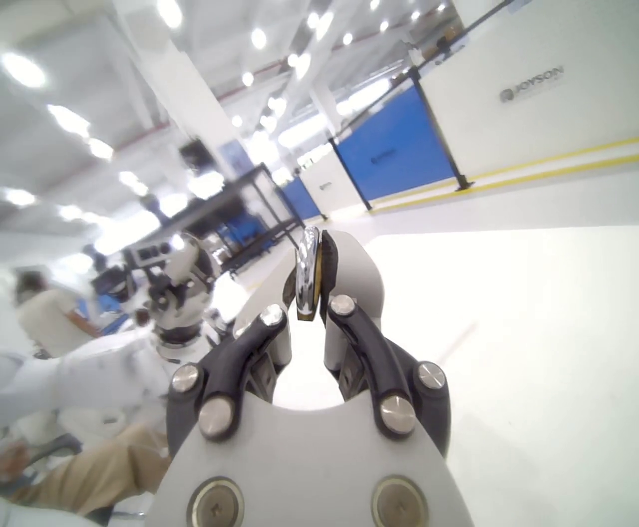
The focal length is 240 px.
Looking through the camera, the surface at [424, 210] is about 2.38 m away.
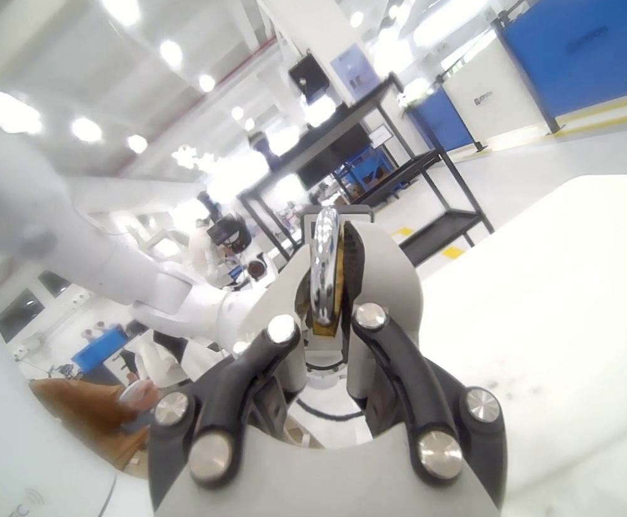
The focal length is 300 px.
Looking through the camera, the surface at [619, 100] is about 1.87 m away.
